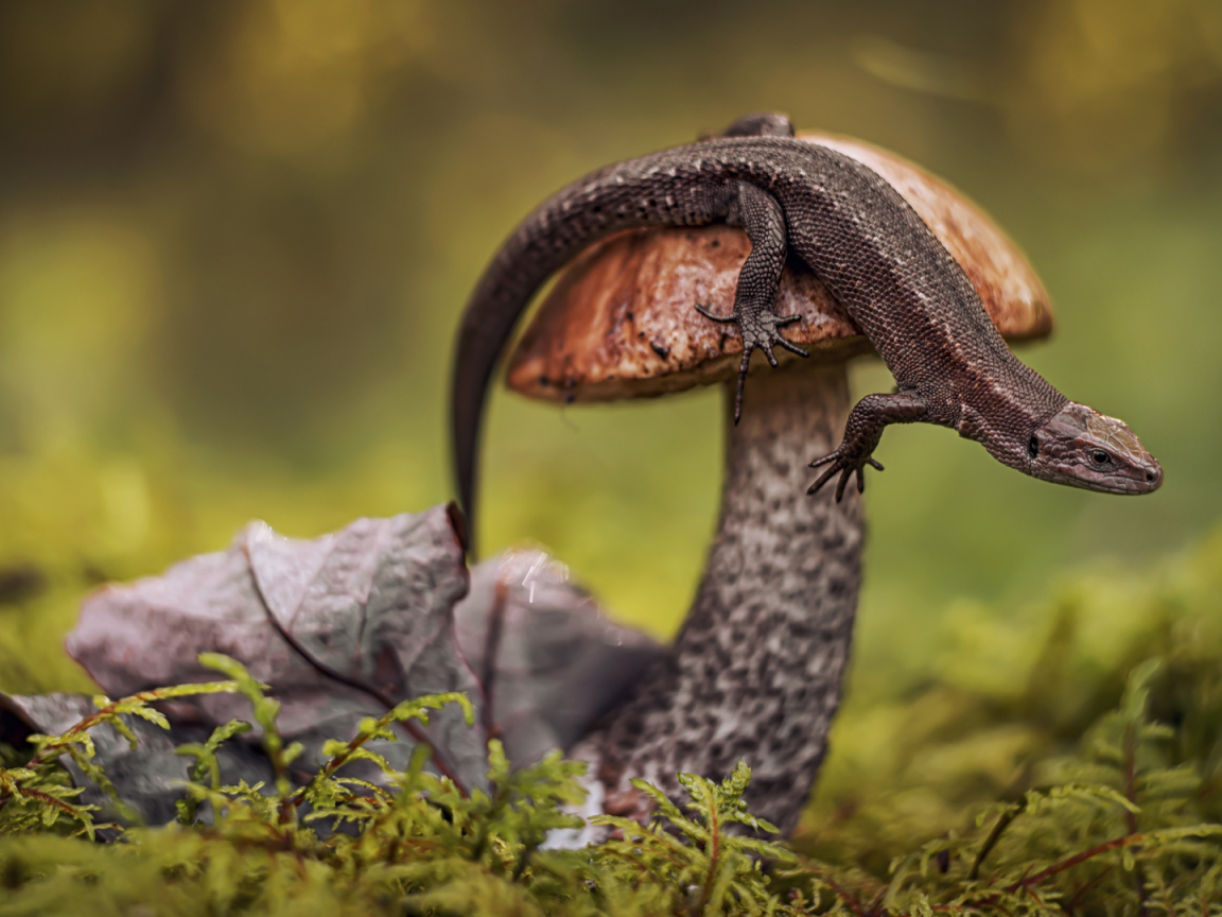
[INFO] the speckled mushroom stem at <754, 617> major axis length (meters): 0.051
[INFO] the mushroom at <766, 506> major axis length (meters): 0.067
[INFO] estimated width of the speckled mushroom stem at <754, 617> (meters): 0.017
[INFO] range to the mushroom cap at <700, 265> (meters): 0.081
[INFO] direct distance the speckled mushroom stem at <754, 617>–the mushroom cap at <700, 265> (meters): 0.037
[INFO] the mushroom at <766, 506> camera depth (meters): 0.095
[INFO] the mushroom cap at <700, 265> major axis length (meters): 0.047
